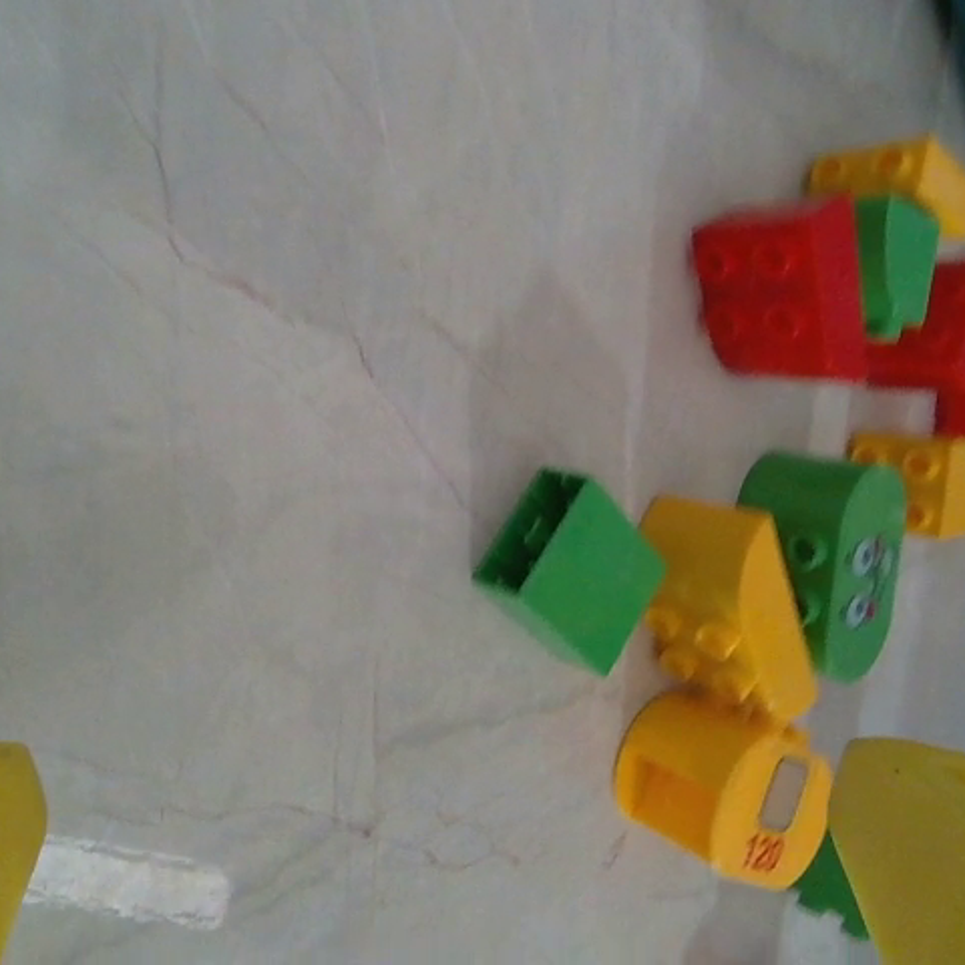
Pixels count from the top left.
### Seen from the camera, does reaching the green block at x=575, y=573 from its left put the hand between the green lego at x=897, y=236 and the green block at x=575, y=573? Answer in JSON.
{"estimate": "no"}

### After mirroring the image left-to-right, would the yellow curved brick at x=724, y=622 sit to the right or left of the green block at x=575, y=573? Answer in JSON.
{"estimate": "left"}

### To touch the green lego at x=897, y=236 and then the yellow curved brick at x=724, y=622, should the gripper travel to the right or left? Answer in JSON.
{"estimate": "left"}

